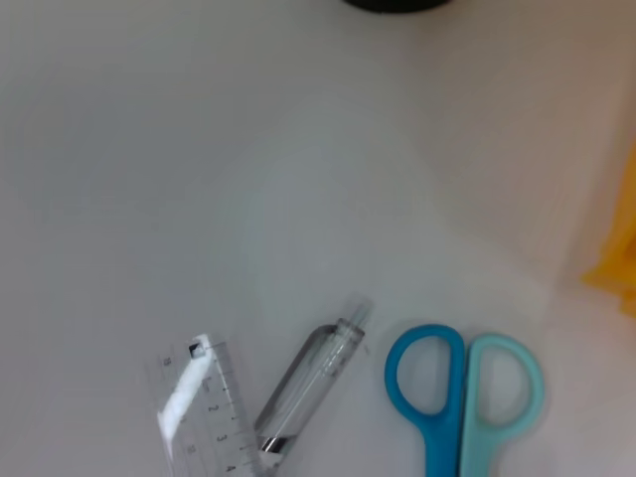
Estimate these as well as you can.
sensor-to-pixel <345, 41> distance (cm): 24.8
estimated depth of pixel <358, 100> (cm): 24.0
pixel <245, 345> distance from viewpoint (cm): 22.0
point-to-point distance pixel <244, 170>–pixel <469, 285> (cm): 9.7
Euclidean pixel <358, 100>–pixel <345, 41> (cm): 2.7
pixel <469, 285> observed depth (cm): 21.7
